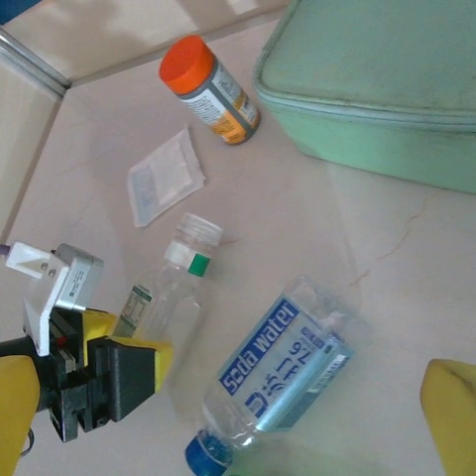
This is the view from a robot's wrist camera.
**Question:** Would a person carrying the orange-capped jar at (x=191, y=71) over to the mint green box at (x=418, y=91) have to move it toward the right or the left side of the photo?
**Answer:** Right.

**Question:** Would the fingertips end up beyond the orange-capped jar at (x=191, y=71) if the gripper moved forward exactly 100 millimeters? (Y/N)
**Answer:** N.

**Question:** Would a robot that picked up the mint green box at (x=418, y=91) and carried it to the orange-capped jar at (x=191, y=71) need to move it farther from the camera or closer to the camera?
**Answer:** Farther.

